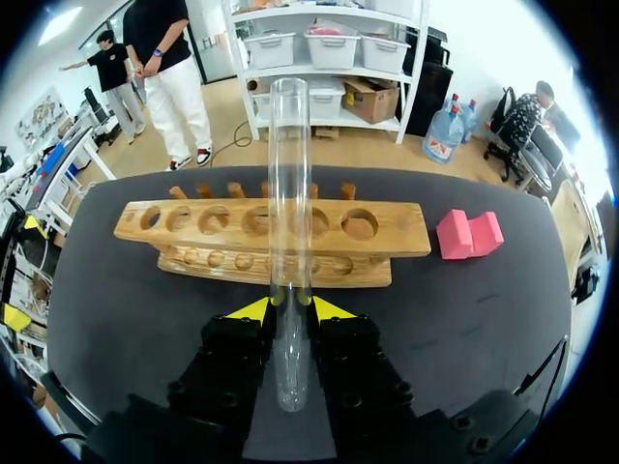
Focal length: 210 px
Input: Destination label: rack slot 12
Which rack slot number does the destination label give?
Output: The label gives rack slot 12.
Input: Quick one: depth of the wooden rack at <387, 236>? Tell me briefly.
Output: Maybe 10.9 centimetres.
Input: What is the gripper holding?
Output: The gripper is holding a clear test tube.
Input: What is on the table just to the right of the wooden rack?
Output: A pink object is on the table just to the right of the wooden rack.
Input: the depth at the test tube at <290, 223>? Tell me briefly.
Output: Somewhere near 9.7 centimetres.
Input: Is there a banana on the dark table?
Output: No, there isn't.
